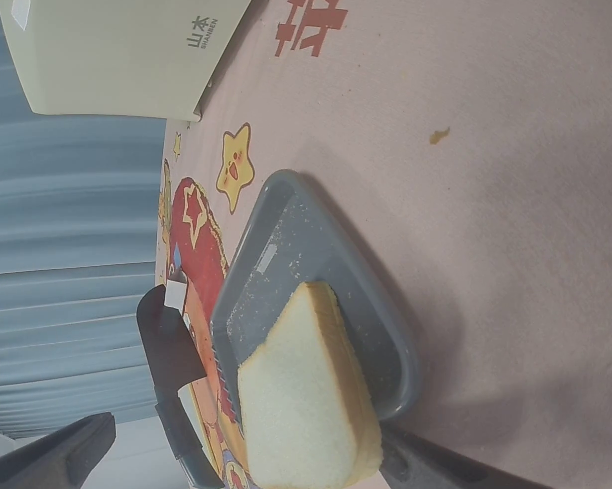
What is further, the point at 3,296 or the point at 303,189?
the point at 3,296

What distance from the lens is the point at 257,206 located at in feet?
0.432

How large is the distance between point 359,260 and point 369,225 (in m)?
0.014

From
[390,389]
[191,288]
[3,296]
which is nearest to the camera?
[390,389]

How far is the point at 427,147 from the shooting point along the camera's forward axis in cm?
7.8

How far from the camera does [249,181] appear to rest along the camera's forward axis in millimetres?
163

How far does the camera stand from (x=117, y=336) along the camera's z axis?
1260 mm

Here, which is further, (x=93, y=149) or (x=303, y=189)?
(x=93, y=149)

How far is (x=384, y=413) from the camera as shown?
7.4cm

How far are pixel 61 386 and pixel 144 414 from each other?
1614 millimetres

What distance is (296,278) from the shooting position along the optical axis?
0.124m

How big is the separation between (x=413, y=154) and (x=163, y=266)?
50.1cm

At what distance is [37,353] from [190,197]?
1.819 m

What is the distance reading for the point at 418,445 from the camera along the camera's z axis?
65 mm

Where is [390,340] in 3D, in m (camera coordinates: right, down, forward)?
(0.029, 0.030, 0.081)

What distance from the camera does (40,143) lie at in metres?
0.538

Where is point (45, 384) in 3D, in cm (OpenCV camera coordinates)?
(-199.0, 103.9, 113.9)

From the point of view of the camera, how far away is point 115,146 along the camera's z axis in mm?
716

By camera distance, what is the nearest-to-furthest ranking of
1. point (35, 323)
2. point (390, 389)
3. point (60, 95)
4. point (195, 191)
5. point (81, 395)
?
point (390, 389) < point (60, 95) < point (195, 191) < point (35, 323) < point (81, 395)

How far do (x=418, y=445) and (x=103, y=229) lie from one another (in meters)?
1.163

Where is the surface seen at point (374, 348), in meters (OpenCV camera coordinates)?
(0.025, 0.035, 0.086)

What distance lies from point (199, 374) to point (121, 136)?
85.1 centimetres
